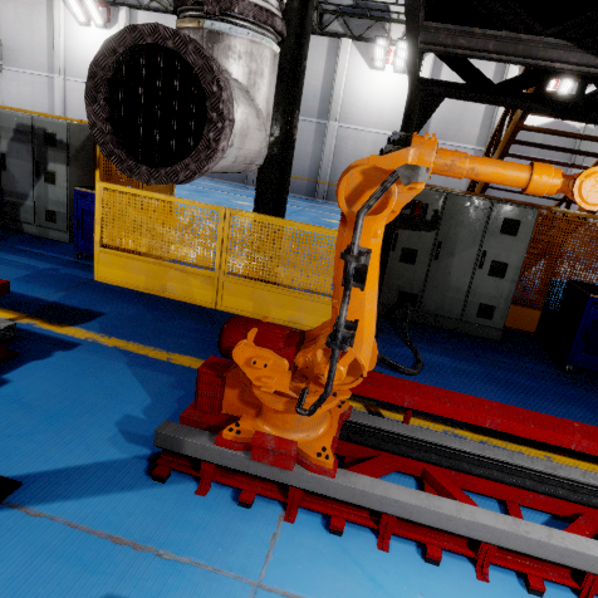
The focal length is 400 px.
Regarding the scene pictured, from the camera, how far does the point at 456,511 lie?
2604 millimetres

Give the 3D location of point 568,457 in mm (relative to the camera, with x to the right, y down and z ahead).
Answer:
(2663, 1552, 3833)

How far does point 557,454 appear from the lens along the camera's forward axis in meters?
3.87

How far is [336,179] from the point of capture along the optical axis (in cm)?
2080

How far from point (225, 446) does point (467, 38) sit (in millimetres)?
3638

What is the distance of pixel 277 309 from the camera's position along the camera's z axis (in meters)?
5.84

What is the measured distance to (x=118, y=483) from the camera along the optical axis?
305cm

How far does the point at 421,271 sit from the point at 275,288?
95.3 inches

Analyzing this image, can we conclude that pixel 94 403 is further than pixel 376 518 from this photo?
Yes

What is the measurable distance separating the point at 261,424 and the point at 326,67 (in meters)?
20.6

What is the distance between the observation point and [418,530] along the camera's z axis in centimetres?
281

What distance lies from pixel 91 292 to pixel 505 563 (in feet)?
18.9

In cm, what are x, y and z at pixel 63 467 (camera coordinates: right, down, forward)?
(-163, 117, 313)

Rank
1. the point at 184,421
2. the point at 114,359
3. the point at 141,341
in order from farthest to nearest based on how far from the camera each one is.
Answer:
the point at 141,341 > the point at 114,359 > the point at 184,421

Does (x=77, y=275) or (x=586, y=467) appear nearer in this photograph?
(x=586, y=467)

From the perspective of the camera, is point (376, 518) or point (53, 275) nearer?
point (376, 518)

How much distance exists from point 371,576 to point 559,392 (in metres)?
3.86

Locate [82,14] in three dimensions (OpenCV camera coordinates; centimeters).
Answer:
(-1133, -1511, 2138)

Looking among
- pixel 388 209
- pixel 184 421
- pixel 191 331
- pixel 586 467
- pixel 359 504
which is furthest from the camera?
pixel 191 331

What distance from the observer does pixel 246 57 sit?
1776 mm

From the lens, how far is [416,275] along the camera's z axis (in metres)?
6.40

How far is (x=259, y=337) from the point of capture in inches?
107

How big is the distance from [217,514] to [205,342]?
246cm
